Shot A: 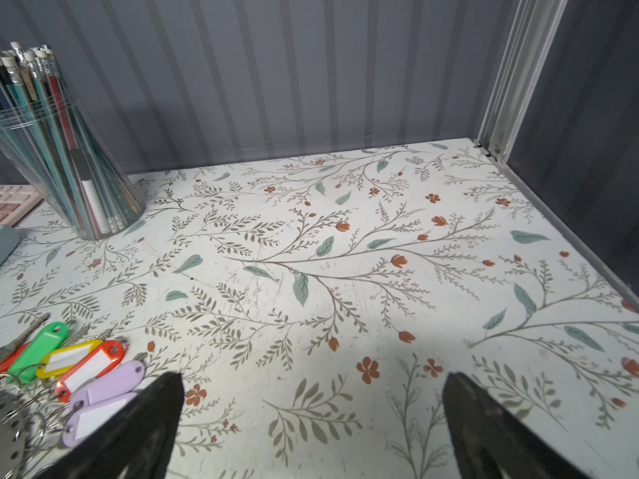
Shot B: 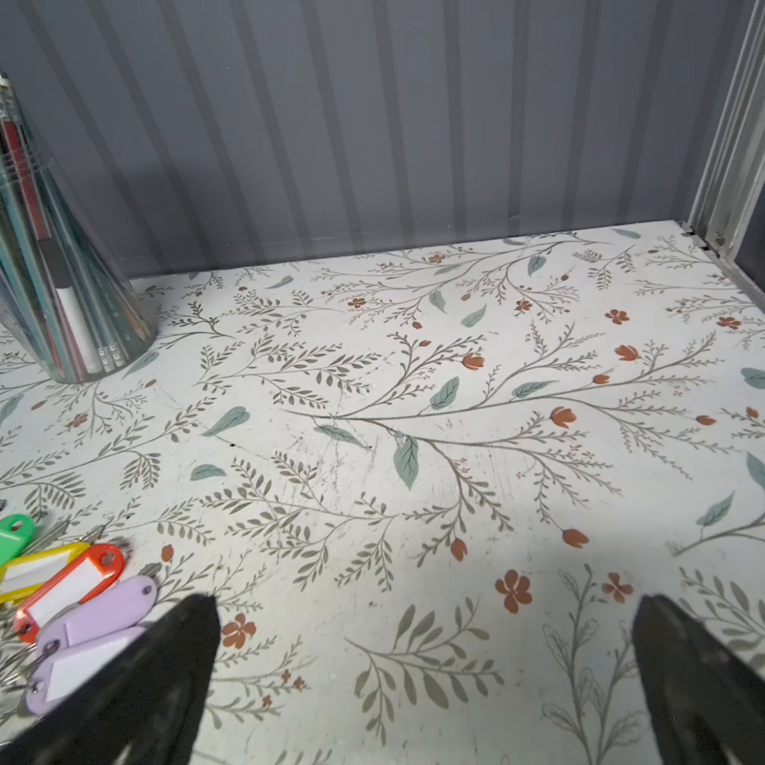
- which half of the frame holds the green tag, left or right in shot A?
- Left.
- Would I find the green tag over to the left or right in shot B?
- Left.
